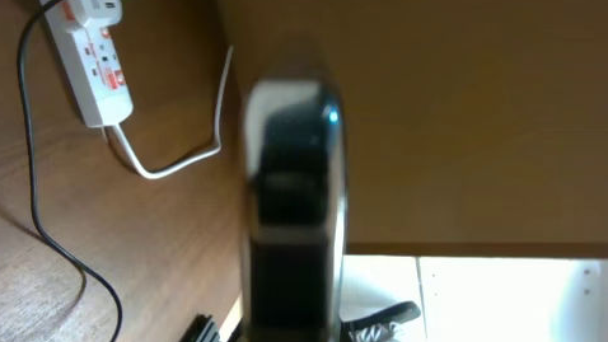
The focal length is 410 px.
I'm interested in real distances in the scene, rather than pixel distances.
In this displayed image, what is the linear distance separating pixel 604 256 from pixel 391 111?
1.568 ft

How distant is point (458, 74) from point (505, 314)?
224.6 cm

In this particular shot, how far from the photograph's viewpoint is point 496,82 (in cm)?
71.1

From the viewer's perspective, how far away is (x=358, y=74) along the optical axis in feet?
2.541

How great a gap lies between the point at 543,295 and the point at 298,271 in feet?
9.176

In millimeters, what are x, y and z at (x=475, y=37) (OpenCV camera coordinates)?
(288, -225, 696)

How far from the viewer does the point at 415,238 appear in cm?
86.3

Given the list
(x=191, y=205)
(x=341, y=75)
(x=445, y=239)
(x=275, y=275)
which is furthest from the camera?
(x=445, y=239)

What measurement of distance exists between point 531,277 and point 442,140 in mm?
2011

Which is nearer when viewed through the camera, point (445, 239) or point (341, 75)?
point (341, 75)

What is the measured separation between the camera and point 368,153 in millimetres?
824

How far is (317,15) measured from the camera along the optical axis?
29.88 inches

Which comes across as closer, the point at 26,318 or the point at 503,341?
the point at 26,318

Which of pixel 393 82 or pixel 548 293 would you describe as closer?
pixel 393 82

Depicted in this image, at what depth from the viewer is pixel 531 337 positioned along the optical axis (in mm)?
2500

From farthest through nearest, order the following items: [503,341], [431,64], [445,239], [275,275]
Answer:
[503,341]
[445,239]
[431,64]
[275,275]

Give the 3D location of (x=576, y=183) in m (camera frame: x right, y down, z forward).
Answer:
(0.488, 0.023, 0.737)

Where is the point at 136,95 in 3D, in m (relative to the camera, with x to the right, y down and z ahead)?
(-0.223, -0.100, 0.547)

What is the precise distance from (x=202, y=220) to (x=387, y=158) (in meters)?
0.374

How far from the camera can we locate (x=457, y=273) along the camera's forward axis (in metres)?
2.433

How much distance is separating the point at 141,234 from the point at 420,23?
1.840ft

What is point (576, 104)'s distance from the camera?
691 mm

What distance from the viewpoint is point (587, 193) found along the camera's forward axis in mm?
740
